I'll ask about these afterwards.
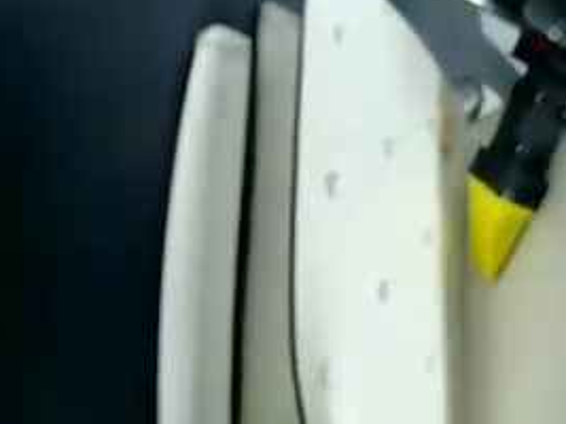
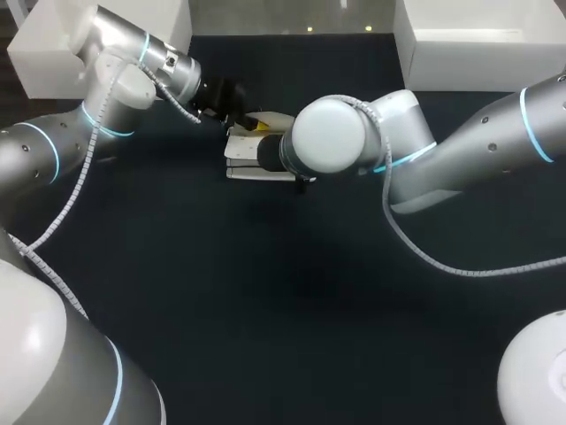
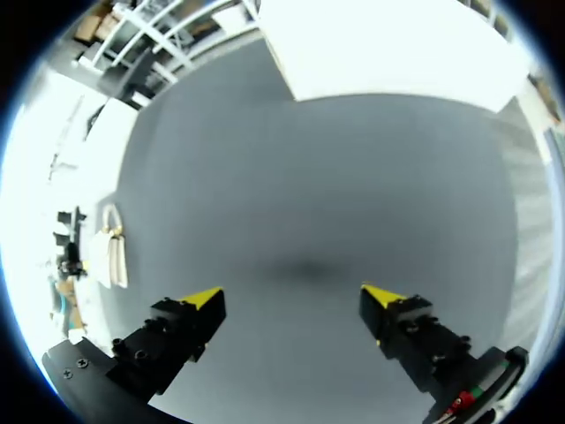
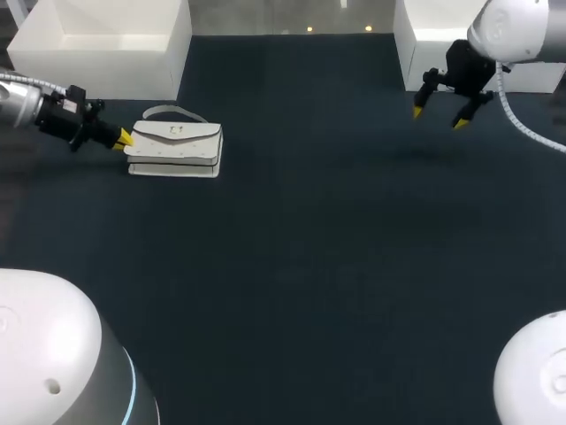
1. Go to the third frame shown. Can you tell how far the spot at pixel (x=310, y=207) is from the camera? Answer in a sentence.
It's 8.2 in away.
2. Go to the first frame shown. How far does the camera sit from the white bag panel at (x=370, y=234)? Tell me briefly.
Somewhere near 5.4 in.
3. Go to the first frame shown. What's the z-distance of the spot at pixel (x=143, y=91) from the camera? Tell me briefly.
Looks like 5.7 in.
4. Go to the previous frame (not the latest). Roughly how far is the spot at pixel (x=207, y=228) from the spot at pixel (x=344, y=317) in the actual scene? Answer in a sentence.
It comes to 8.4 in.
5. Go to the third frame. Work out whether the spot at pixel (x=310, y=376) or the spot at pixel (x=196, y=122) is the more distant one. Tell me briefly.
The spot at pixel (x=196, y=122), by depth.
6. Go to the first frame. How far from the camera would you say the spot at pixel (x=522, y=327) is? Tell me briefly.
Looks like 6.0 in.
